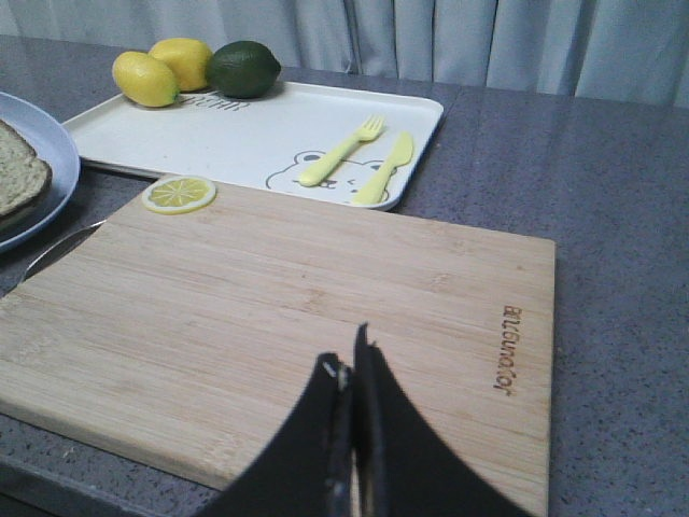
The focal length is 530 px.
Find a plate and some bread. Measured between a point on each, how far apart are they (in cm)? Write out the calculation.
Plate: at (256, 144), depth ≈ 54.9 cm
Bread: at (25, 172), depth ≈ 41.5 cm
Gap in the image plane ≈ 16.4 cm
Depth gap = 54.9 - 41.5 = 13.4 cm
Total distance = √(gap in the image plane² + depth gap²) = √(16.4² + 13.4²) = 21.2 cm
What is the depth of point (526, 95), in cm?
66.9
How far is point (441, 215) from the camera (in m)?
0.44
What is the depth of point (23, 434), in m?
0.27
